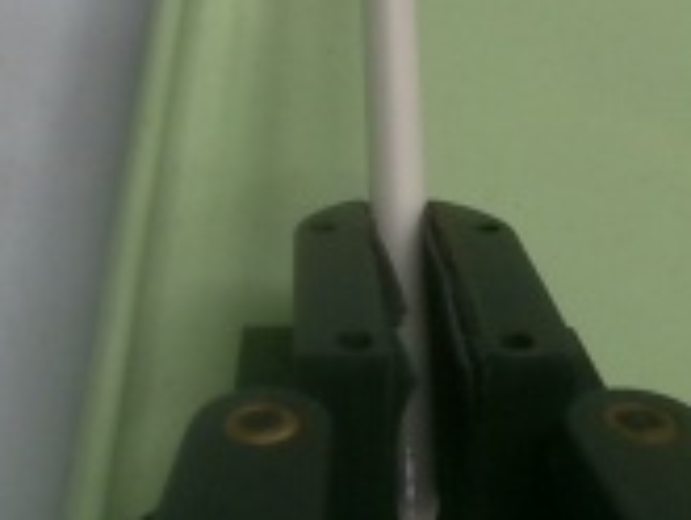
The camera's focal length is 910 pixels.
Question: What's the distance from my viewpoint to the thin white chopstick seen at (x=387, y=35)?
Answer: 12.0 cm from the camera.

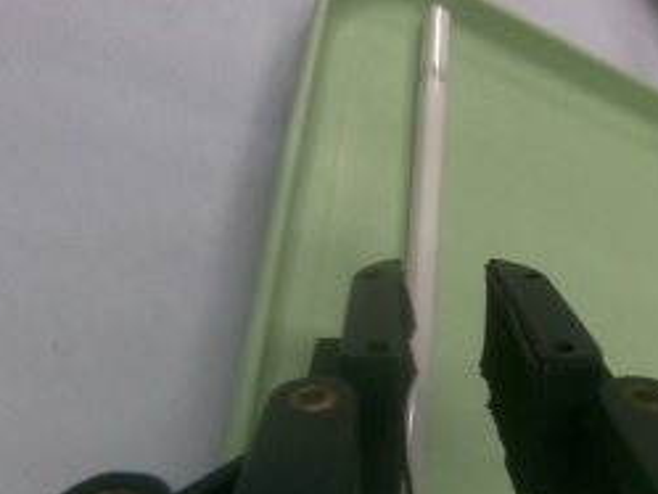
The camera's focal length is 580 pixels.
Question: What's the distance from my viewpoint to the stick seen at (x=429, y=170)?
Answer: 15.5 cm from the camera.

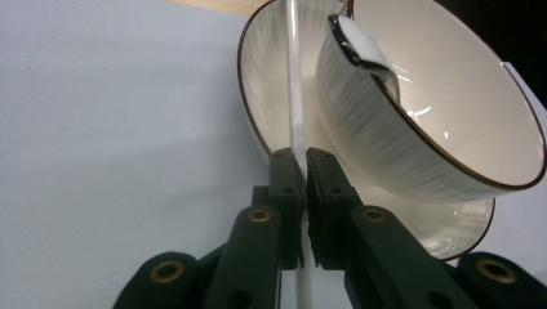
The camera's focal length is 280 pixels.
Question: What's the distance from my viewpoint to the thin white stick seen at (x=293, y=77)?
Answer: 13.0 cm from the camera.

